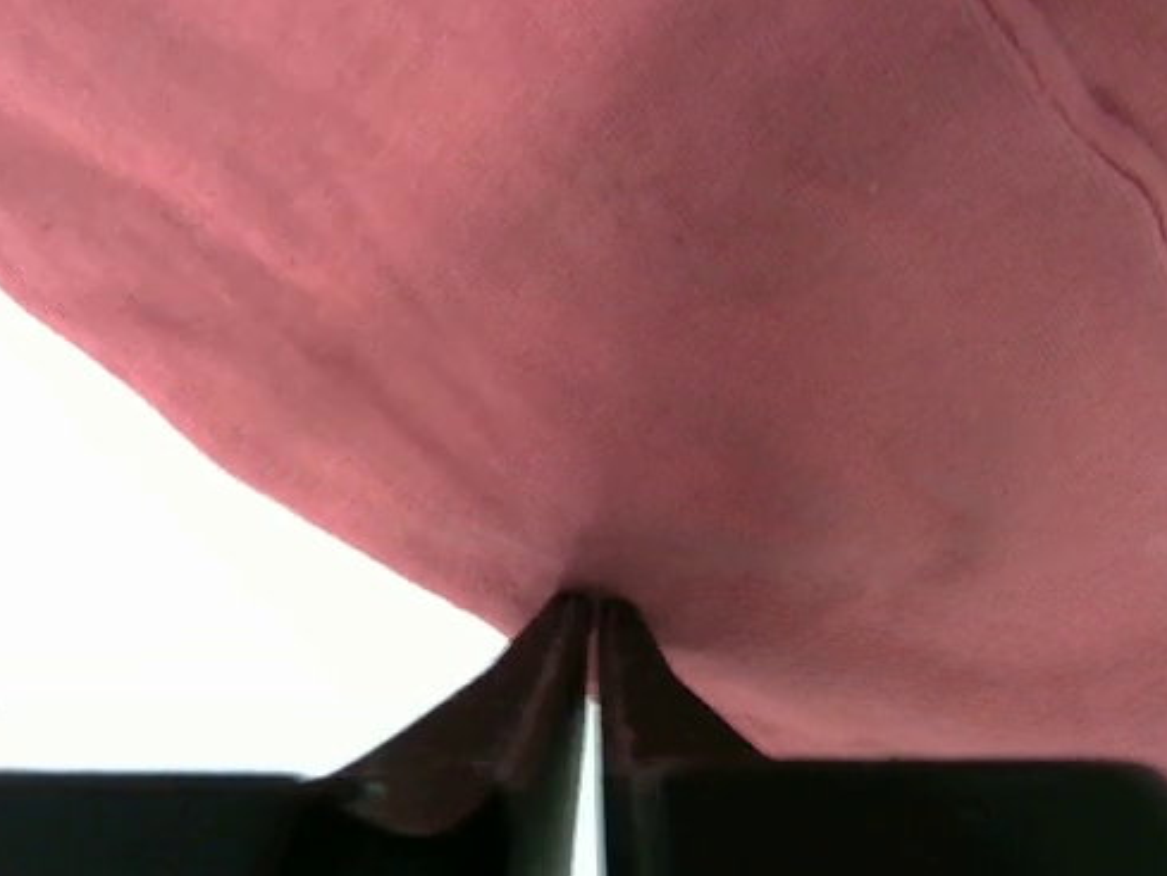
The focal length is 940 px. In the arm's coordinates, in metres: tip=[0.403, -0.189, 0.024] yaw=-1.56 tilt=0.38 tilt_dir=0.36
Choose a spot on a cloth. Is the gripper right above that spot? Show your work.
Cloth: pixel (893, 301)
Where the gripper would land: (593, 614)
Offset right in the image ≈ 0.039 m
Offset up in the image ≈ 0.056 m
Image right, in the arm's axes = (cos(yaw), sin(yaw)) = (cos(-1.56), sin(-1.56)) = (0.011, -1.000)
Image up, in the arm's axes = (-sin(yaw), cos(yaw)) = (1.000, 0.011)
Move = offset right × image right + offset up × image up = 0.039 × (0.011, -1.000) + 0.056 × (1.000, 0.011) = (0.056, -0.038) m
Goal = tip + move = (0.403, -0.189) + (0.056, -0.038) = (0.459, -0.227) m
Distance to move = √(0.056² + (-0.038)²) = 0.068 m
Lined up (within 0.02 m)? 0.068 ≥ 0.02, so no
